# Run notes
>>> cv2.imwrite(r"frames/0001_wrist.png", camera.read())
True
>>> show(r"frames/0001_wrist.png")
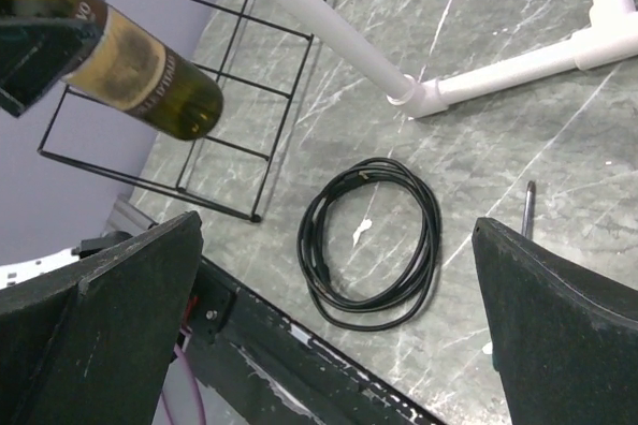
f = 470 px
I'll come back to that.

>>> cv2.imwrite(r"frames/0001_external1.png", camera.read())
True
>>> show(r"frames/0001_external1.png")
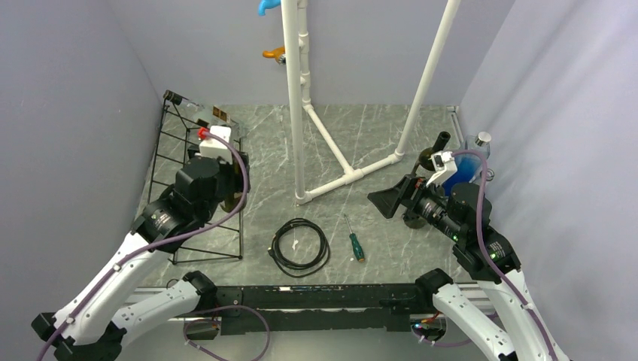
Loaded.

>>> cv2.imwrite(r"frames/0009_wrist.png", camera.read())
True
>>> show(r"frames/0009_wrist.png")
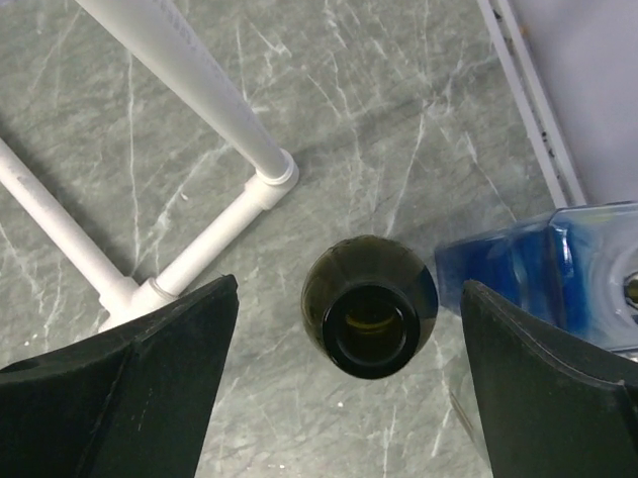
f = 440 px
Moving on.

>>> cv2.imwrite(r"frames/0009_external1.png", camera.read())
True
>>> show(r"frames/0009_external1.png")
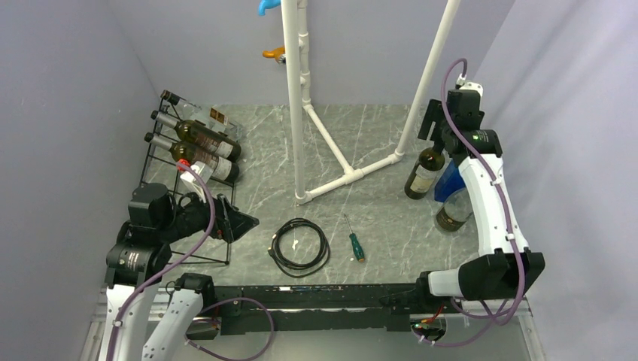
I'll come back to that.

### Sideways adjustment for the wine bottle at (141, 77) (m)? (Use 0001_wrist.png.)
left 0.177

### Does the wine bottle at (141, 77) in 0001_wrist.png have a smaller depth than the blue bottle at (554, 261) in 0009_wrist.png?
no

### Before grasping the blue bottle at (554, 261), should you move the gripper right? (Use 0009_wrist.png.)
yes

